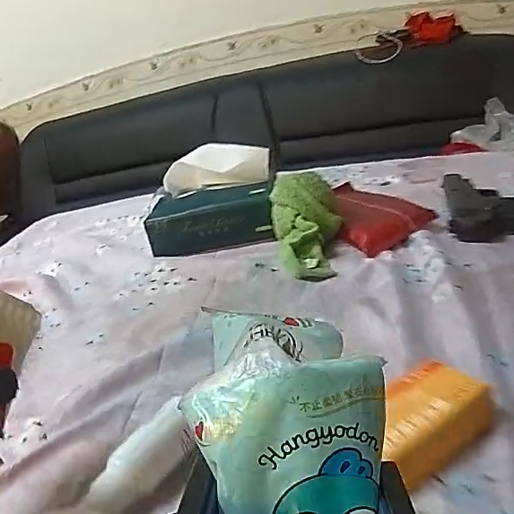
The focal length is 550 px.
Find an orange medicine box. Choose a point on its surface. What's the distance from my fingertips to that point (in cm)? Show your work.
Where the fingertips would meet: pixel (295, 483), depth: about 12.9 cm
Orange medicine box: pixel (437, 410), depth: about 27.2 cm
Ahead = object depth - fingertip depth = 27.2 - 12.9 = 14.3 cm
Right of the fingertips: about 7.3 cm
Down from the fingertips: about 0.3 cm
Straight-line distance = sqrt(ahead^2 + right^2 + down^2) = sqrt(14.3^2 + 7.3^2 + 0.3^2) = 16.1 cm
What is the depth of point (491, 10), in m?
1.44
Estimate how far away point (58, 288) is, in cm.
57.8
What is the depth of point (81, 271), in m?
0.61
